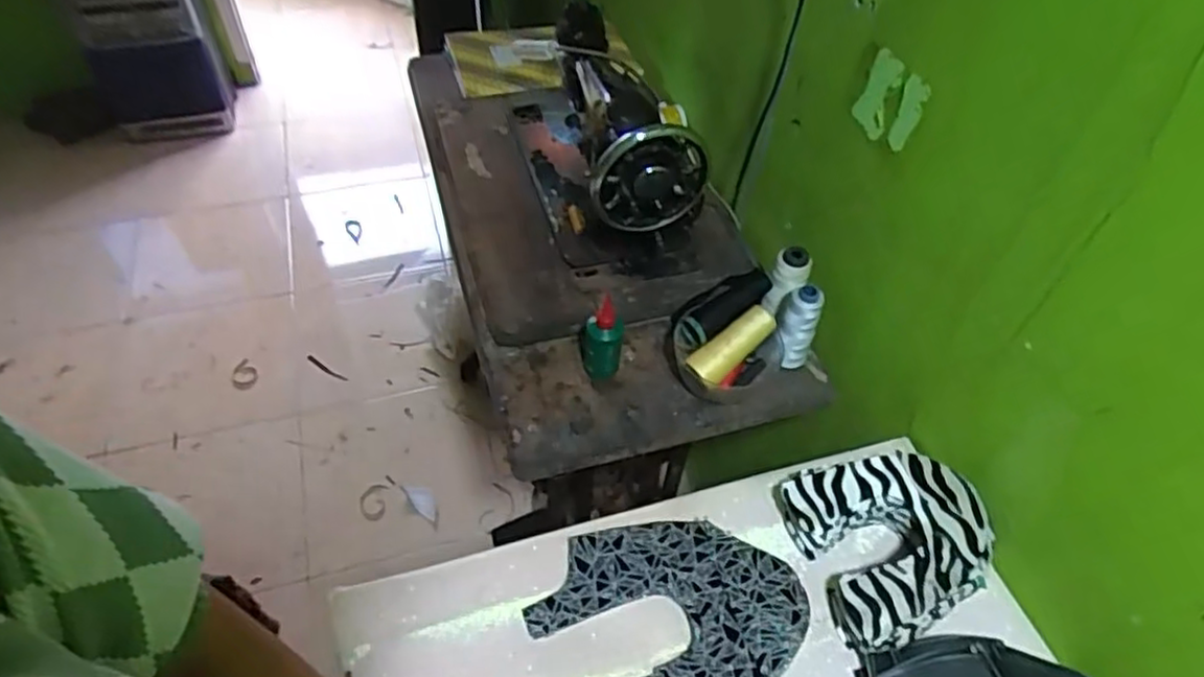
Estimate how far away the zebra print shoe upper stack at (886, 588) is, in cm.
69.3
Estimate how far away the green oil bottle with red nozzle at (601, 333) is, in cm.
83.3
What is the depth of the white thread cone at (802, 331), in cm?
83.9
